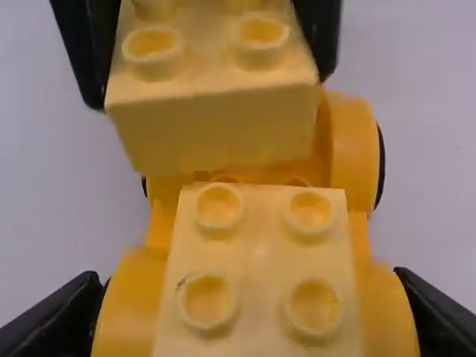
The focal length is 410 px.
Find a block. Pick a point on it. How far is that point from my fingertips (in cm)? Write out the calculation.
Where the fingertips would meet: at (246, 292), depth ≈ 9.5 cm
Block: at (259, 309), depth ≈ 6.2 cm
Forward = object depth - fingertip depth = 6.2 - 9.5 = -3.3 cm
Right of the fingertips ≈ 0.2 cm
Down from the fingertips ≈ -0.9 cm
Distance = √(forward² + right² + down²) = √((-3.3)² + 0.2² + (-0.9)²) = 3.4 cm
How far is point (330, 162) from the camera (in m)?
0.093
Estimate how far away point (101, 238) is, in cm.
11.4
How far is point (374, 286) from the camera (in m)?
0.072
